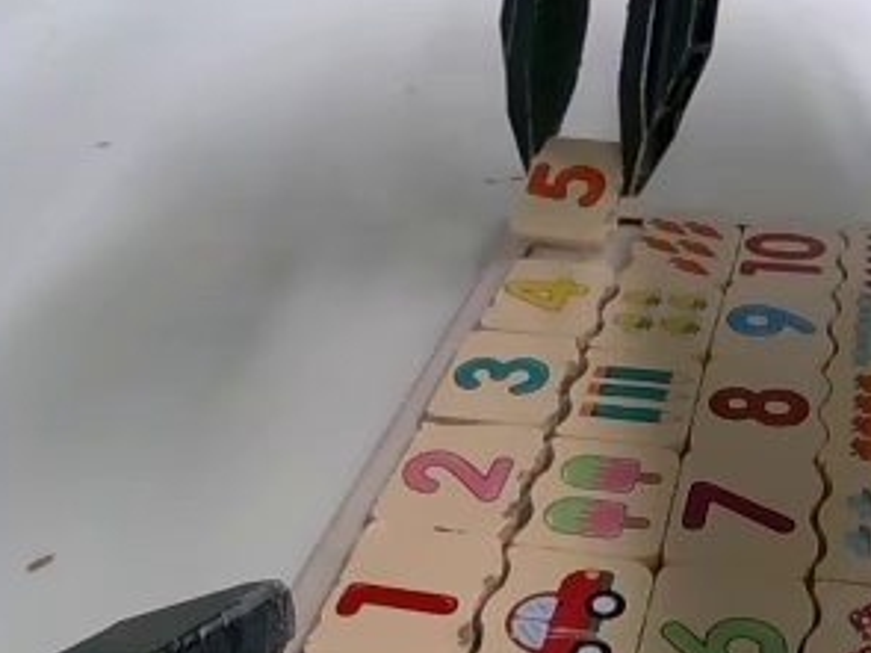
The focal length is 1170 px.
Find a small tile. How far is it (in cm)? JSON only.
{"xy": [559, 630], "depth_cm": 20.0}
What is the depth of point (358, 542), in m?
0.223
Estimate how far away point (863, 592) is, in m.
0.207
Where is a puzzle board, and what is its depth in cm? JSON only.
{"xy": [671, 533], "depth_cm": 21.9}
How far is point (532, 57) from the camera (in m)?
0.309
